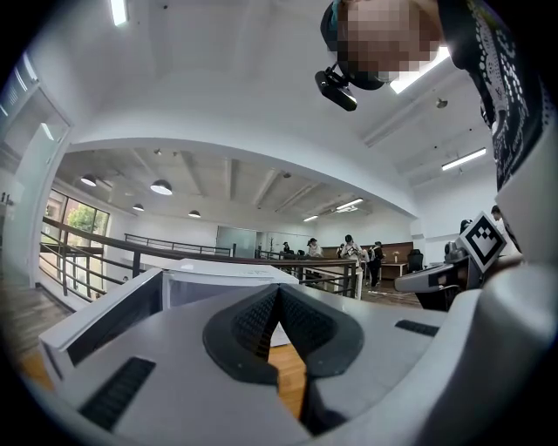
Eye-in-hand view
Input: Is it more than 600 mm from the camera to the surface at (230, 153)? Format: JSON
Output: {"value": true}
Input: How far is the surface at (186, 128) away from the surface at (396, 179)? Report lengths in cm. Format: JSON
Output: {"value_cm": 431.0}
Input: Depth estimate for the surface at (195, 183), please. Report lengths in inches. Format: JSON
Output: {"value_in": 160.3}
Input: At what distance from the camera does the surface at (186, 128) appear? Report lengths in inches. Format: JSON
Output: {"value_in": 44.1}
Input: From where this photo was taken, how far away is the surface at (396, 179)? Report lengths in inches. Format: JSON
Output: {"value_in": 102.4}
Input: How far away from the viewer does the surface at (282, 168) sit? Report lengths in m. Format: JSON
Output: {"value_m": 1.606}
